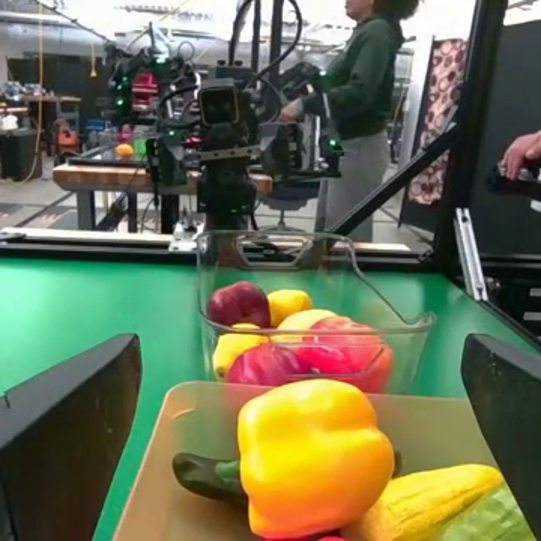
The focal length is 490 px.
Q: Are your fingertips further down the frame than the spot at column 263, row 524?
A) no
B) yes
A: A)
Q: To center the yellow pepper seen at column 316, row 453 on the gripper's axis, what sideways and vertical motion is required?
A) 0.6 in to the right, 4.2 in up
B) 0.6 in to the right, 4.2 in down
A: B)
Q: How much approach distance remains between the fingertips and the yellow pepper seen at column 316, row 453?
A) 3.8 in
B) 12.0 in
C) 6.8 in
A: A)
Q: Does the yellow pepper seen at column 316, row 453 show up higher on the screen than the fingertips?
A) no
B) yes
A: A)
